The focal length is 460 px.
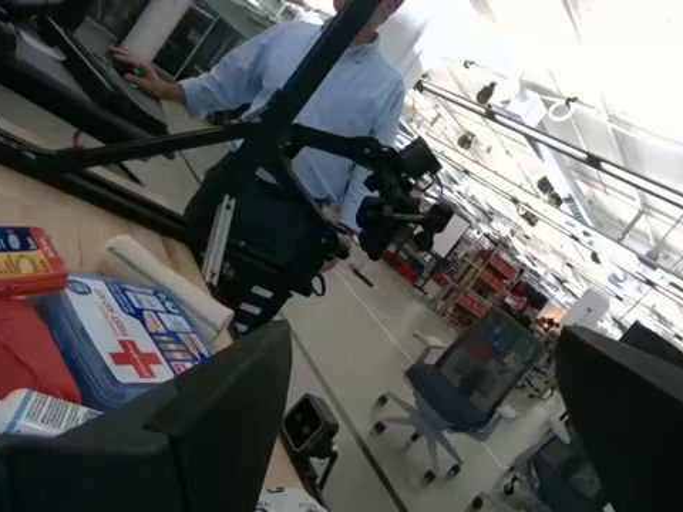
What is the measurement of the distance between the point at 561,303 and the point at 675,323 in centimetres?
122.1

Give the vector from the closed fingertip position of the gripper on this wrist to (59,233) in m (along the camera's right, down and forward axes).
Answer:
(-0.350, -0.046, 0.462)

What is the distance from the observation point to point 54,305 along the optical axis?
0.408 m

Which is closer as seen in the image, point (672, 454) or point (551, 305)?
point (672, 454)

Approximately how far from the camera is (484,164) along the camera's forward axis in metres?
4.782

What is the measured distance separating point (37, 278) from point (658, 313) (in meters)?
5.319

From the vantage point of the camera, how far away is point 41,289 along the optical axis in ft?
1.236

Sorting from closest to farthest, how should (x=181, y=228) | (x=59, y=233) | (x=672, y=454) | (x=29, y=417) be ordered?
(x=672, y=454), (x=29, y=417), (x=59, y=233), (x=181, y=228)

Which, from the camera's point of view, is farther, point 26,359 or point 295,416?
point 295,416

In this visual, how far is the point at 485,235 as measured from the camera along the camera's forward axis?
473.5cm

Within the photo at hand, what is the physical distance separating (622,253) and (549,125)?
1497 mm

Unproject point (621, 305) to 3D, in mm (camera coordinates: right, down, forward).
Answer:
(2867, 503, 4459)

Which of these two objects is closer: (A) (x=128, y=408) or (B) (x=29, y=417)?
(A) (x=128, y=408)

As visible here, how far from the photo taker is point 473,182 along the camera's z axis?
15.819ft

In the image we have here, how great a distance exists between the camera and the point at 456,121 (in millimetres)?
4856

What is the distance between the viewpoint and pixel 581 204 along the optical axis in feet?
14.813

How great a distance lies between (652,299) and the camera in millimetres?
4368

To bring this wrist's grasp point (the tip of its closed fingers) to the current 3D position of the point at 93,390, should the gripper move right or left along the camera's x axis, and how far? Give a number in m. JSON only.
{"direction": "left", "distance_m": 0.212}

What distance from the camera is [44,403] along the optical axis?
0.290m

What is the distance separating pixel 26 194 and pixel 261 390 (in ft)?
2.096

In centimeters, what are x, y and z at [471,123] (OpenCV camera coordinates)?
(139.0, -141.2, 480.7)

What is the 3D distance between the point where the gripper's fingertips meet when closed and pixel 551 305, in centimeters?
477.7

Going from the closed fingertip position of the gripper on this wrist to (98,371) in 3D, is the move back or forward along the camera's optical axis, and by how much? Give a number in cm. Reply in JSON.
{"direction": "forward", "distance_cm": 27.2}

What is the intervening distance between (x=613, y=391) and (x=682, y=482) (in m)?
0.018

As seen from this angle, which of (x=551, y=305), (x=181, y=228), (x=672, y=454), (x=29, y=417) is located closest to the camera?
(x=672, y=454)

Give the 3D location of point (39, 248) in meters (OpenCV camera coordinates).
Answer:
(-0.245, -0.006, 0.396)

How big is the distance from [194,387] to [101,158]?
709 millimetres
